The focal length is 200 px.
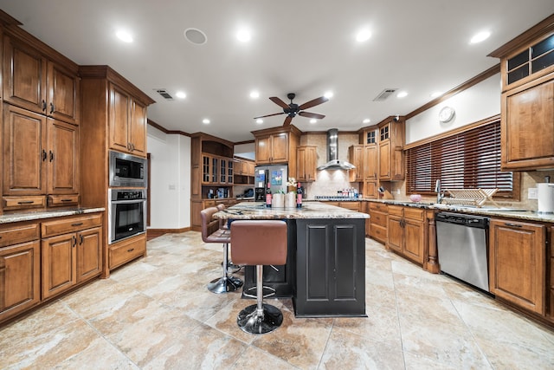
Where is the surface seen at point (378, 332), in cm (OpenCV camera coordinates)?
(82, 119, 159)

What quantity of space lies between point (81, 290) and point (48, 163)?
4.91 feet

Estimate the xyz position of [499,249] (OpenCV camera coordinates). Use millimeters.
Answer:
(2256, 660, 2002)

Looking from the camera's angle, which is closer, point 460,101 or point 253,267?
point 253,267

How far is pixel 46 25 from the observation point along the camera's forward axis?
1919 millimetres

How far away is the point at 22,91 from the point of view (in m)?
2.02

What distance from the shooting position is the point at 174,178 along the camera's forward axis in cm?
528

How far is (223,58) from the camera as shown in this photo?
2.39 meters

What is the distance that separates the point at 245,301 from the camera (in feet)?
6.71

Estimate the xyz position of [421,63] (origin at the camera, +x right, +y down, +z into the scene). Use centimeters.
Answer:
(182, -153, 249)

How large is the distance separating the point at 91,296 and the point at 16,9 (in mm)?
2804

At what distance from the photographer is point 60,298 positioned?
2.08 meters

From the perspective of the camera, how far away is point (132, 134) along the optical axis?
3010 millimetres

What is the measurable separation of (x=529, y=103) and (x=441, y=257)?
1946mm

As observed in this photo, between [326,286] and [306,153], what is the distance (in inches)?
154

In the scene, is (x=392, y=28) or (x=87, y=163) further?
(x=87, y=163)

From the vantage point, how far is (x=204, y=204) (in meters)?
5.53

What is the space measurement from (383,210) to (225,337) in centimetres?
365

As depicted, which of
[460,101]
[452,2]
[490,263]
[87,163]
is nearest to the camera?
[452,2]

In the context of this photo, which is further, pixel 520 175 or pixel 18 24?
pixel 520 175

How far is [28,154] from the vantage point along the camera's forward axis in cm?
206

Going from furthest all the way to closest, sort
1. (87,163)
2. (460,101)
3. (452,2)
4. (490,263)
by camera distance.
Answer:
1. (460,101)
2. (87,163)
3. (490,263)
4. (452,2)

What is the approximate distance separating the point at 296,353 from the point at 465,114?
3.89 metres
